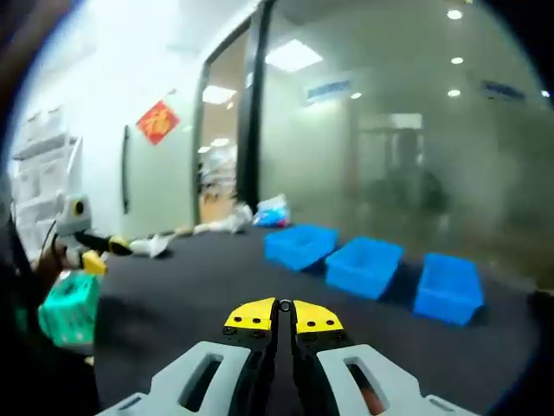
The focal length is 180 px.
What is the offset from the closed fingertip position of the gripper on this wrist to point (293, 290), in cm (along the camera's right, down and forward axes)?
(0.3, 8.3, 18.2)

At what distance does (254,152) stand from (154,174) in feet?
3.629

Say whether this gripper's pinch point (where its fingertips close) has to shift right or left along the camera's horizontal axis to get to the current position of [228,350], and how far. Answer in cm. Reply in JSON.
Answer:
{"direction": "left", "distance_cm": 3.2}

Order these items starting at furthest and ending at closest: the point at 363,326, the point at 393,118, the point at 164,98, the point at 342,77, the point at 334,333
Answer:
the point at 164,98
the point at 342,77
the point at 393,118
the point at 363,326
the point at 334,333

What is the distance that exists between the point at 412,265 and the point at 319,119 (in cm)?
56.4

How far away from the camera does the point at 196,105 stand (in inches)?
55.63

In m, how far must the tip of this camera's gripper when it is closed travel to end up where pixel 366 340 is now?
0.155

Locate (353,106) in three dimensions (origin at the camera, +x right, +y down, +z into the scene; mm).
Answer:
(222, -353, 498)

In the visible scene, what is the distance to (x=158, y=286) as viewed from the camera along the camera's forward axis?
277mm

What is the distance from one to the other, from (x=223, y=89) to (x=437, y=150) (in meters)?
1.518

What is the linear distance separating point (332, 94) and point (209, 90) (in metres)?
1.446

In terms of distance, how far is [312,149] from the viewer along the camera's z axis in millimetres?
650

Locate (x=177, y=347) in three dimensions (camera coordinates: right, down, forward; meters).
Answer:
(-0.138, 0.169, 0.155)

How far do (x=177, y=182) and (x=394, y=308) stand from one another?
1762 millimetres

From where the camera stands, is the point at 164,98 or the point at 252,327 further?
the point at 164,98

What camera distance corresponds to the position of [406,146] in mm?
411

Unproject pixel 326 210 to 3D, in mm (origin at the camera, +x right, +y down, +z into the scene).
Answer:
(146, -12, 646)

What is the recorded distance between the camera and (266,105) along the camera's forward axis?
2.620ft

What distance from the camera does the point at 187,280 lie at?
31.7 centimetres

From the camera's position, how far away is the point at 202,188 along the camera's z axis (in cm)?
162.0

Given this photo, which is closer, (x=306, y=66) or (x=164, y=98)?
(x=306, y=66)

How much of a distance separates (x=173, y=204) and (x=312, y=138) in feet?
4.676

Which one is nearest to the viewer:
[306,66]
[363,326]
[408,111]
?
[363,326]

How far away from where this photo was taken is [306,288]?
0.318 m

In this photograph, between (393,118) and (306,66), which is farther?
(306,66)

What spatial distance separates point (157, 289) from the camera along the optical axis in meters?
0.268

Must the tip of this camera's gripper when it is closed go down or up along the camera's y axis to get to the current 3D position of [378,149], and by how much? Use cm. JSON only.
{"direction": "up", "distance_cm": 24.7}
